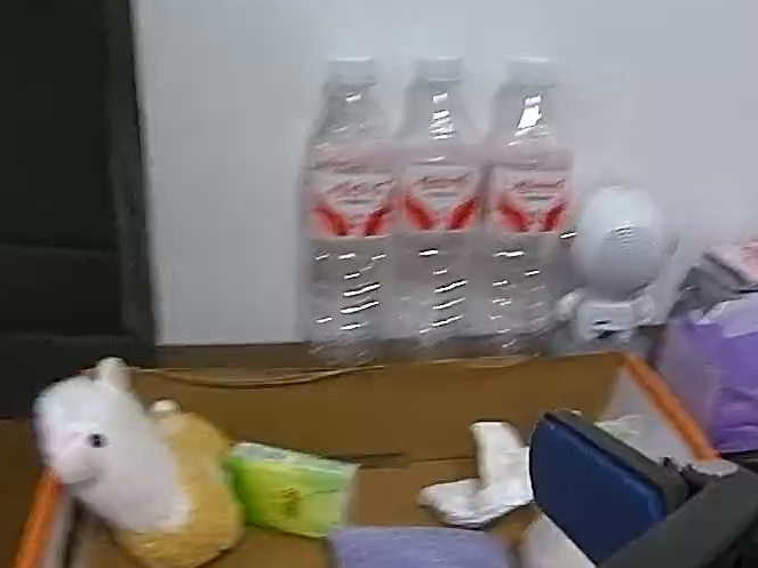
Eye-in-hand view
between the green rectangular tissue pack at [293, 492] and the white alpaca toy, the smaller one irl is the green rectangular tissue pack.
Left/right direction to push the white alpaca toy to the green rectangular tissue pack: right.
